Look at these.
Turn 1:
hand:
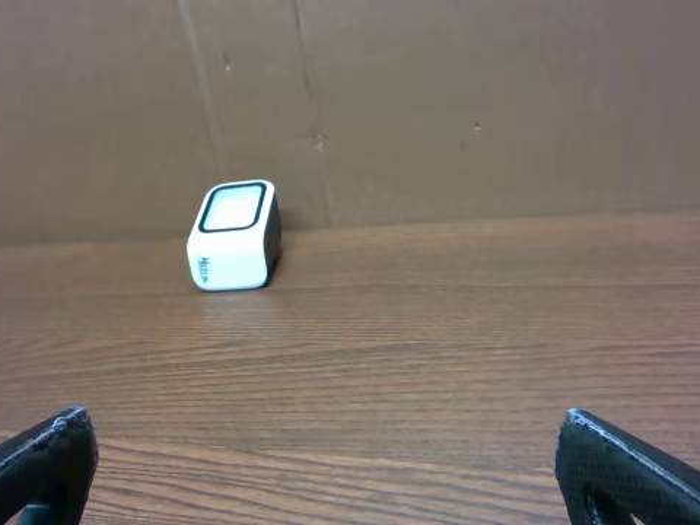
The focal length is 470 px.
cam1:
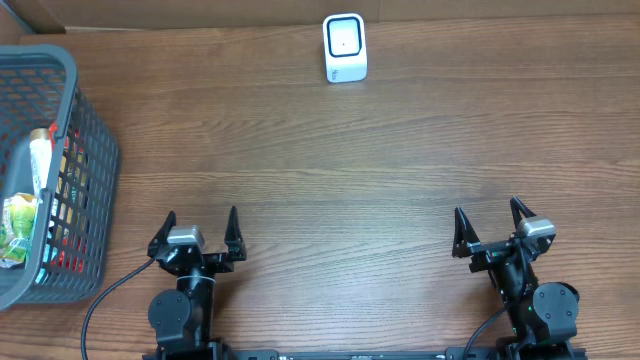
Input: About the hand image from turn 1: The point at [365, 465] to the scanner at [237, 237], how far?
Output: It comes to 0.294 meters.
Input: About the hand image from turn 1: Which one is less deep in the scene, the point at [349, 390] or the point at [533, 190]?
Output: The point at [349, 390], it seems.
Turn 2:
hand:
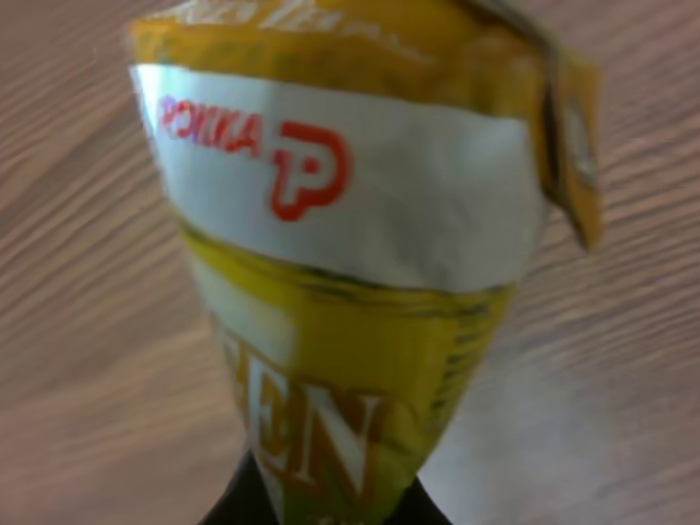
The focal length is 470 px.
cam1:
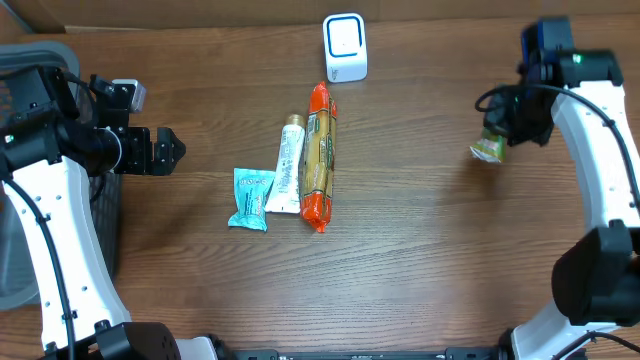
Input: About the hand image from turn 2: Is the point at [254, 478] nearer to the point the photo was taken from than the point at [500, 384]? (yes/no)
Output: yes
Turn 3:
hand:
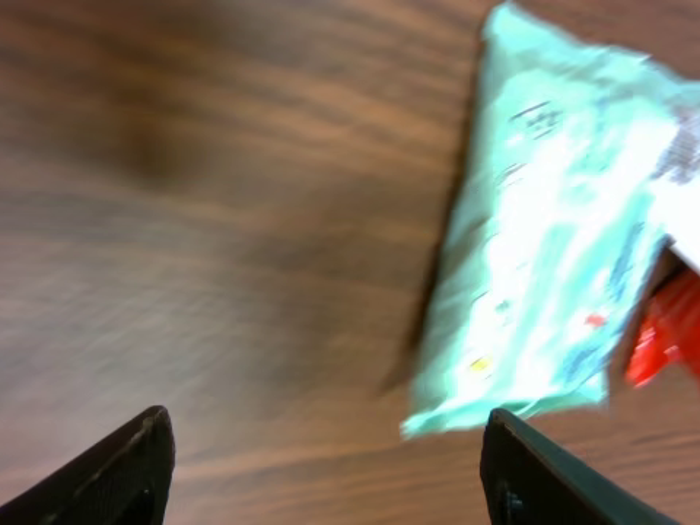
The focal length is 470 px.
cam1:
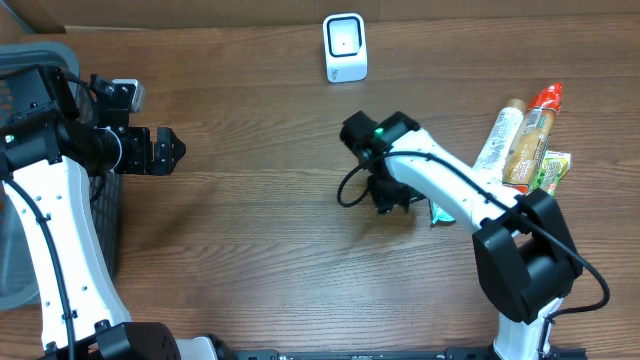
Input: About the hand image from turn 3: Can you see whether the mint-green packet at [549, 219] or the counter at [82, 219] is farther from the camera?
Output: Looks like the mint-green packet.
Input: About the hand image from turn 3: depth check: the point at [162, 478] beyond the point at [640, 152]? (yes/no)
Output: no
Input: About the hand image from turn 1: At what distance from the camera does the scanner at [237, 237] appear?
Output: The camera is 0.510 meters from the scanner at [237, 237].
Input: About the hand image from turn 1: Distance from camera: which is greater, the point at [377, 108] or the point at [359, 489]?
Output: Farther: the point at [377, 108]
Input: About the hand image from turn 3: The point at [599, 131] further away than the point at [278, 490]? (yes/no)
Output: no
